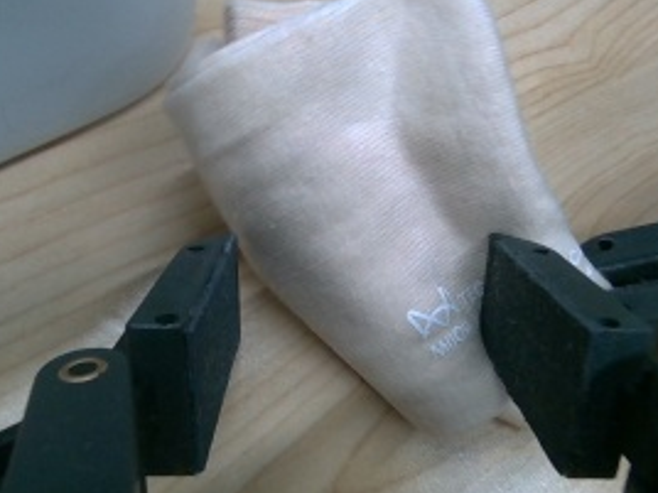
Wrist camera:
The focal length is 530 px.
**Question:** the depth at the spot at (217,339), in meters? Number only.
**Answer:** 0.081

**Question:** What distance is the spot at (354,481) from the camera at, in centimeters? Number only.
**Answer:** 10.2

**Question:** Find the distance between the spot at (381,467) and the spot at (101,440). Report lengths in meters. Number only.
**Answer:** 0.067

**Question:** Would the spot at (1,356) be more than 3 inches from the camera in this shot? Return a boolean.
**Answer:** True

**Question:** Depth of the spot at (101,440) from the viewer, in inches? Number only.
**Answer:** 2.0

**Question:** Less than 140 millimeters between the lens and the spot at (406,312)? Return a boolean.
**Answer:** True

